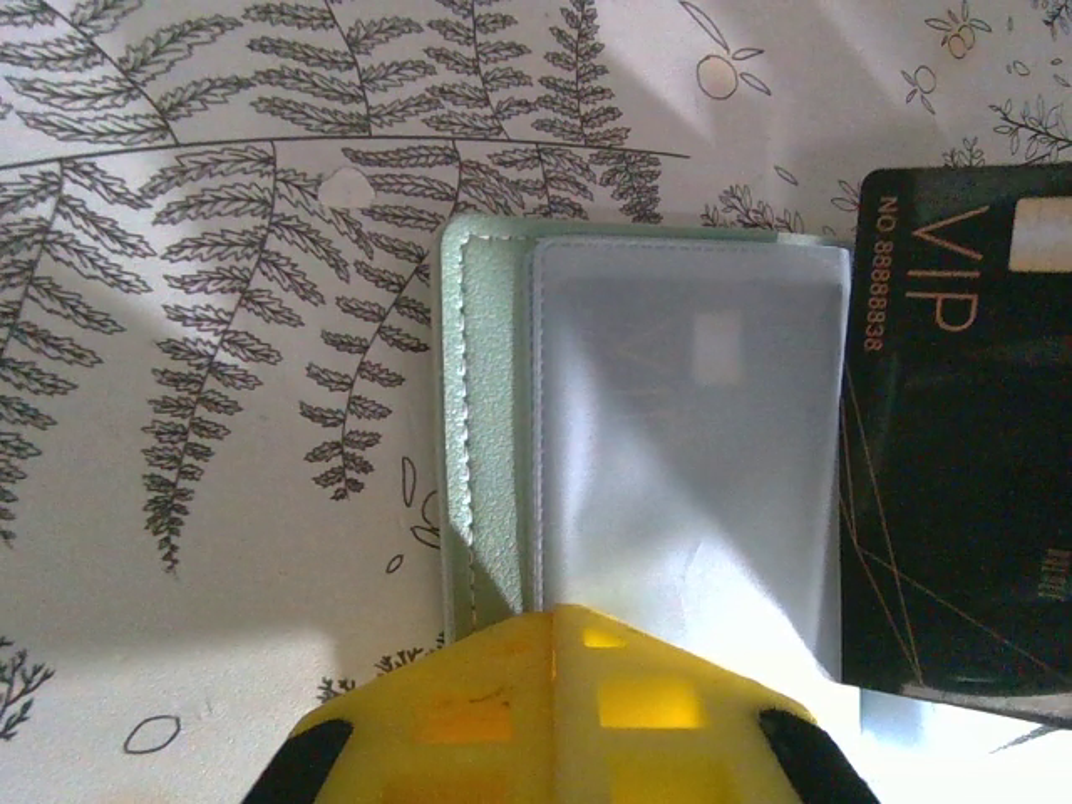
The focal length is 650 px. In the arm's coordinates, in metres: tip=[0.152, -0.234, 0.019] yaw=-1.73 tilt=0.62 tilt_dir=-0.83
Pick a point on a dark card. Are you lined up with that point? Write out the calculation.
Dark card: pixel (958, 350)
Spot straight below the gripper: (535, 627)
Error right in the picture ≈ 0.059 m
Error up in the picture ≈ 0.042 m
Picture right, in the arm's axes = (cos(yaw), sin(yaw)) = (cos(-1.73), sin(-1.73)) = (-0.159, -0.987)
Picture up, in the arm's axes = (-sin(yaw), cos(yaw)) = (0.987, -0.159)
Move = error right * picture right + error up * picture up = 0.059 * (-0.159, -0.987) + 0.042 * (0.987, -0.159) = (0.032, -0.065) m
New position = tip + move = (0.152, -0.234) + (0.032, -0.065) = (0.184, -0.299) m
Distance to move = sqrt(0.032^2 + (-0.065)^2) = 0.072 m
Lined up (within 0.02 m)? 0.072 >= 0.02, so no
